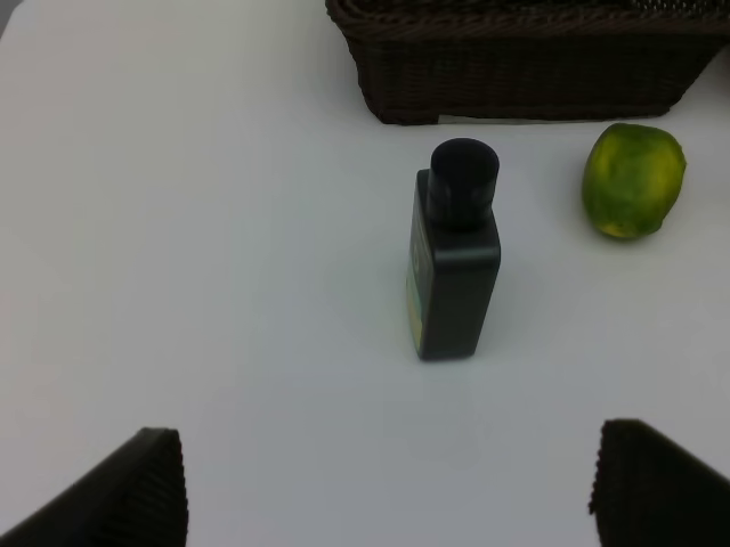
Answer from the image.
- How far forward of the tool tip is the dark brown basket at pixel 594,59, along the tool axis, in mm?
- 393 mm.
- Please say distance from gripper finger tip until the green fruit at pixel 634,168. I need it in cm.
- My estimate: 36.4 cm.
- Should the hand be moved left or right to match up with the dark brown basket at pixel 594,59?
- I'd say right.
